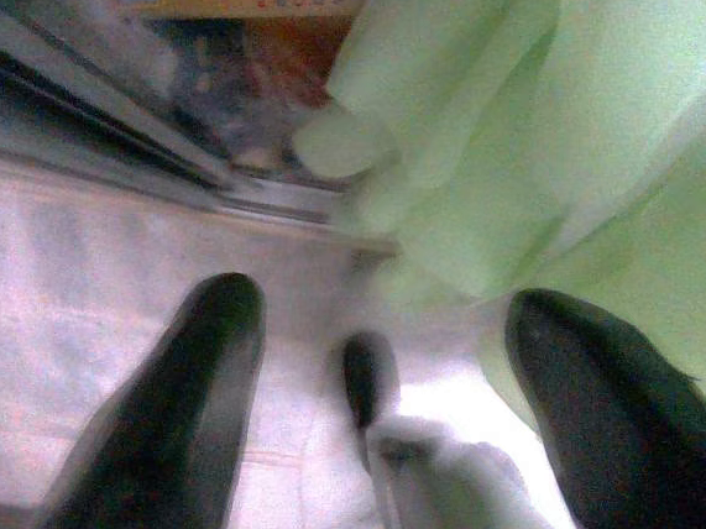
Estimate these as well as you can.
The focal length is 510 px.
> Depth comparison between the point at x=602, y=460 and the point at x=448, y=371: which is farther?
It's the point at x=448, y=371.
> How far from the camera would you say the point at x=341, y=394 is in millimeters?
Somewhere near 654 millimetres.
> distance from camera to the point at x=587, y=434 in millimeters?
75 millimetres from the camera.
